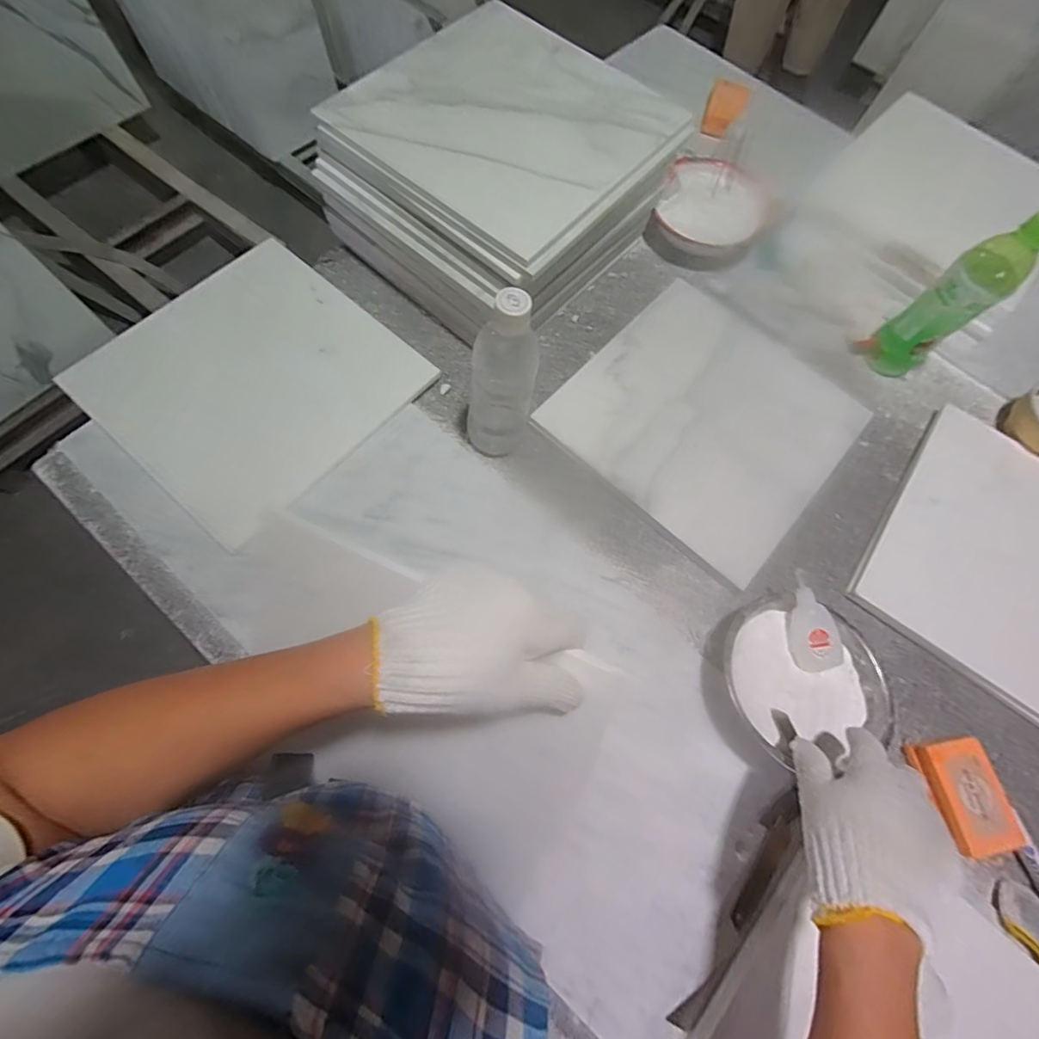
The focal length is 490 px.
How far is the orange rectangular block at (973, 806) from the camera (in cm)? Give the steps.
Endpoints: (937, 741), (1005, 855)
Real size ≈ 12.6 cm
Size in the image = √((1005 - 937)² + (855 - 741)²) = 133 px
Depth = focal length × real size / size in the image = 490 × 12.6 / 133 = 46.4 cm
